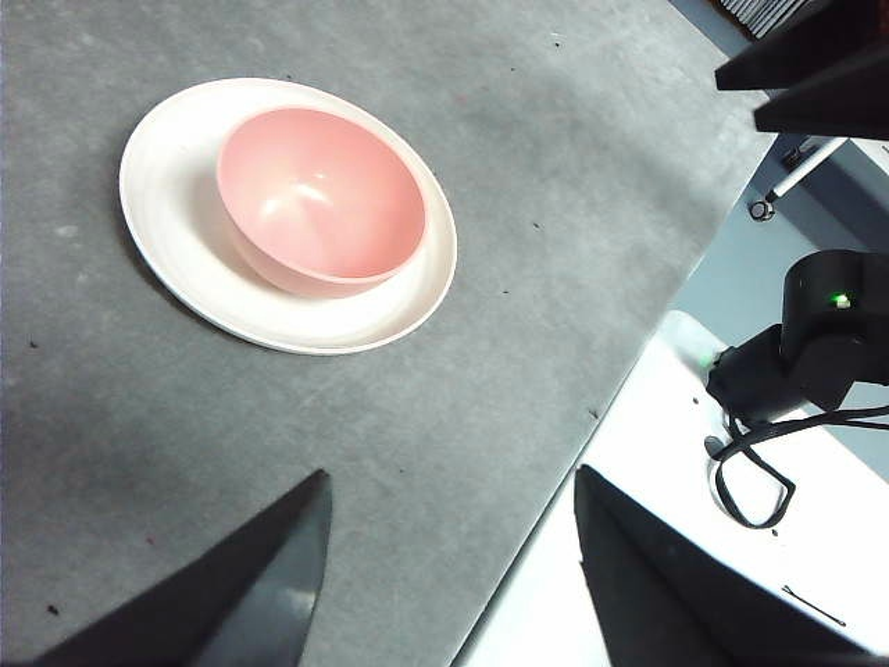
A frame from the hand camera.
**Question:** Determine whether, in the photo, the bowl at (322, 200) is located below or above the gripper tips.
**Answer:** above

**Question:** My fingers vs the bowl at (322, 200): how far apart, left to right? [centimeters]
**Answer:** 8.7 cm to the left

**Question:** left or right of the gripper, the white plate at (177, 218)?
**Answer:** left

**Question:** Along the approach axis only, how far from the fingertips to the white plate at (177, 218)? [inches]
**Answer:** 10.1 in

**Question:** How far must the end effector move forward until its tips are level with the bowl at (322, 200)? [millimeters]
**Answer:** 312 mm

